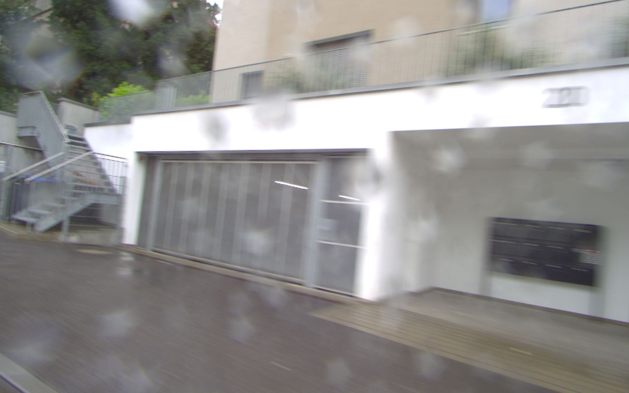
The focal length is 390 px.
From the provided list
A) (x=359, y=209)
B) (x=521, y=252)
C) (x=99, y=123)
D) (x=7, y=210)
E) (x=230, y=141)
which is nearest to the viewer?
(x=359, y=209)

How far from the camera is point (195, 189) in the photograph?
29.6 ft

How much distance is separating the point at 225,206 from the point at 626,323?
24.6ft

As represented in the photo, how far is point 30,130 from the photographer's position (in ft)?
39.2

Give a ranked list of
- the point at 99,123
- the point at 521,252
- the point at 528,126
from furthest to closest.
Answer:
the point at 99,123 > the point at 521,252 > the point at 528,126

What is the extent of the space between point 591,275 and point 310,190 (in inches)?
194

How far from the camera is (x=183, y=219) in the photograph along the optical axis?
919 centimetres

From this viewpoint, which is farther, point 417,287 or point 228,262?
point 228,262

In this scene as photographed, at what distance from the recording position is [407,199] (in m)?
6.83

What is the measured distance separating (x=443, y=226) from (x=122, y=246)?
7.73m

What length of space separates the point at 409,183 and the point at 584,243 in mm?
3063

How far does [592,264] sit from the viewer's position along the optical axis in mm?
6378

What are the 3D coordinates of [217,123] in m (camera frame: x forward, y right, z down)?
(8.39, -2.04, -1.48)

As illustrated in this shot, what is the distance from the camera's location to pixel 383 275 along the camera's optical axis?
20.2 feet

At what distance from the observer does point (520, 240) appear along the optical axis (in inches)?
277

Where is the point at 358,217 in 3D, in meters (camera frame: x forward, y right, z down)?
(6.43, 0.73, 0.33)

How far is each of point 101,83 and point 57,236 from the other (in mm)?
8711

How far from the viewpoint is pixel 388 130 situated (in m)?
6.07

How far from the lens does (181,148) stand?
9008mm

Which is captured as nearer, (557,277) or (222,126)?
(557,277)

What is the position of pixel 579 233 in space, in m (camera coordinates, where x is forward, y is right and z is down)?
(6.51, 4.48, 0.60)

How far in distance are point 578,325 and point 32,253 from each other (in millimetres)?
9416

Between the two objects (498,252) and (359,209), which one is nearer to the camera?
(359,209)
